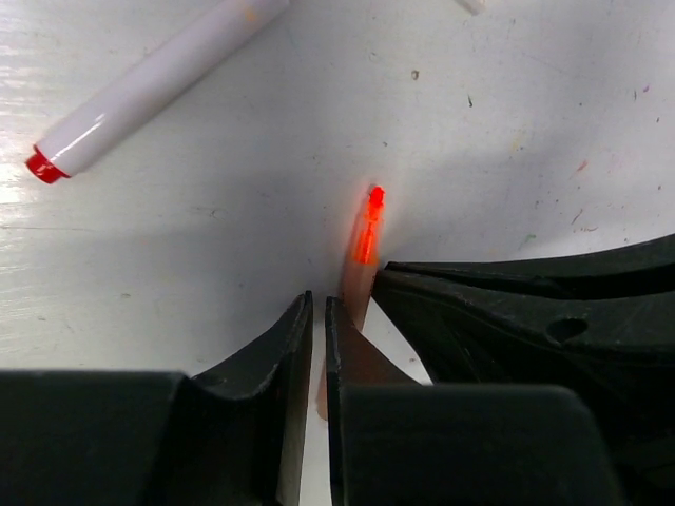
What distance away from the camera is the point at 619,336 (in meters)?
0.08

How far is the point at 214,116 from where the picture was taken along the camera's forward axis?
0.361 feet

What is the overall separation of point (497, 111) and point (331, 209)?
0.235ft

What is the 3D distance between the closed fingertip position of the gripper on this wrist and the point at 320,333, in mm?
19

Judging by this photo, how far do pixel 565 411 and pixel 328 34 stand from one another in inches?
4.34

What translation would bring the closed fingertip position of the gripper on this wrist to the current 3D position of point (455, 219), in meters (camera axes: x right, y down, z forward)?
(0.054, -0.032, 0.017)

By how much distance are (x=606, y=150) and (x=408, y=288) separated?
4.99 inches

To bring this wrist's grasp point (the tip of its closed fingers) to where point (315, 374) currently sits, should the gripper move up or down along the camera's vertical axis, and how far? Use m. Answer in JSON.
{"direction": "down", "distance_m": 0.032}

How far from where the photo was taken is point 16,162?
96 millimetres

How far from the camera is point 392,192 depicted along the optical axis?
147mm

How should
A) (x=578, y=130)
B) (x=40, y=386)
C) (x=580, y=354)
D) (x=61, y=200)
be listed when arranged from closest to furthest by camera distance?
(x=40, y=386), (x=580, y=354), (x=61, y=200), (x=578, y=130)

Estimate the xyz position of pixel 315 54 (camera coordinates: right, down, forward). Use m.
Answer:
(-0.006, -0.056, 0.114)

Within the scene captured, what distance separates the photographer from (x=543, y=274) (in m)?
0.11

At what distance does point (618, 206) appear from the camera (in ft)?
0.69

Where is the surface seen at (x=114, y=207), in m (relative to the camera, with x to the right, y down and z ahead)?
(-0.059, -0.013, 0.109)

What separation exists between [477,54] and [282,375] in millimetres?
119

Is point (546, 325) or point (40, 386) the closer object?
point (40, 386)

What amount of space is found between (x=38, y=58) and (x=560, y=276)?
0.443 ft

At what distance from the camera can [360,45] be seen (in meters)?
0.12

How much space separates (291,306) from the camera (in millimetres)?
133

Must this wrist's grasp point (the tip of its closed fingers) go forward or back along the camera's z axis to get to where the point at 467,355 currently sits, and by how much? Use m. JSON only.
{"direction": "back", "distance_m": 0.026}

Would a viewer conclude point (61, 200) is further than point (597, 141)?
No

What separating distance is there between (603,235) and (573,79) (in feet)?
0.32

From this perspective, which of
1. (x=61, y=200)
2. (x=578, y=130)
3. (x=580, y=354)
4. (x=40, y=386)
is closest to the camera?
(x=40, y=386)

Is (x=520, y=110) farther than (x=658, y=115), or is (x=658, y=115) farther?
(x=658, y=115)

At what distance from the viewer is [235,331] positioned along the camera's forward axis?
145mm

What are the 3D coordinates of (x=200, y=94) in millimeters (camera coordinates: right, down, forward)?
(-35, -42, 106)
